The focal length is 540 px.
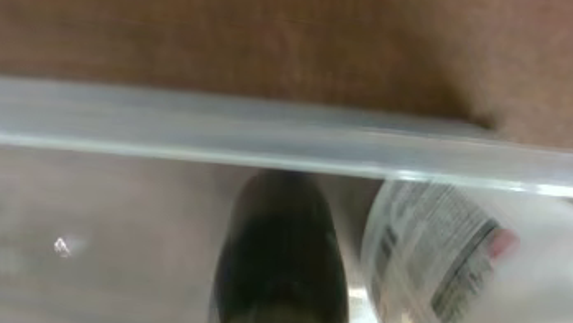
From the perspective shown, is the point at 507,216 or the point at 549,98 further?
the point at 549,98

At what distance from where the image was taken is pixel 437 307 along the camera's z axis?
119mm

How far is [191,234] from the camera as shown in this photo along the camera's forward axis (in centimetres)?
19.7

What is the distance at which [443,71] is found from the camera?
7.23 inches

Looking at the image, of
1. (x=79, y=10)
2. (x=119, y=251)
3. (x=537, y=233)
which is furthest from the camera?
(x=119, y=251)

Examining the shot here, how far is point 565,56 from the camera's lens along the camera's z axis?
183 mm

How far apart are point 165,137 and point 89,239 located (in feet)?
0.166

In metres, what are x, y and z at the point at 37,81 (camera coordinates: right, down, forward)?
(-0.086, -0.027, 0.181)

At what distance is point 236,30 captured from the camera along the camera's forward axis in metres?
0.179

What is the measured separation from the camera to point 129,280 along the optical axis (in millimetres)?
201

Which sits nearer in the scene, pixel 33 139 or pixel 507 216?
pixel 507 216

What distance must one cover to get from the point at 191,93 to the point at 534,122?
11.7 centimetres

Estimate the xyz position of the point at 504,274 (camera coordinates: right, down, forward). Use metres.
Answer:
(0.042, 0.022, 0.103)

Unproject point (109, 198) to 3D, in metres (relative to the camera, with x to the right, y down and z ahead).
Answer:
(-0.065, 0.014, 0.192)

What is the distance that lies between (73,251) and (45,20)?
0.084 metres

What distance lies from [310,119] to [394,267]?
6.1 centimetres

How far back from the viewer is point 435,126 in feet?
0.618

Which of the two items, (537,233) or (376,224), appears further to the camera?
(376,224)

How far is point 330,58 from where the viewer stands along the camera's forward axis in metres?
0.182

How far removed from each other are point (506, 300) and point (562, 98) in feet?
0.364

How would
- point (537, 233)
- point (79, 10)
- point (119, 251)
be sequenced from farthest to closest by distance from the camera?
1. point (119, 251)
2. point (79, 10)
3. point (537, 233)

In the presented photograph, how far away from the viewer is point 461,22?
0.180 meters
